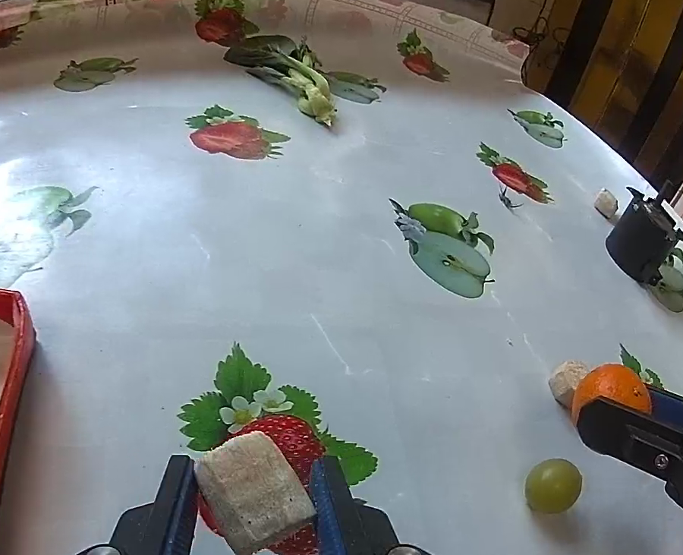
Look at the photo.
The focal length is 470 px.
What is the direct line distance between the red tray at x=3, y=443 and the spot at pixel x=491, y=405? Approximately 0.217 m.
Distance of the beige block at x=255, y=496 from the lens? Approximately 0.101 m.
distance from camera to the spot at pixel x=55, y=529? Approximately 0.124 m.
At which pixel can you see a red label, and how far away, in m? Red label not found.
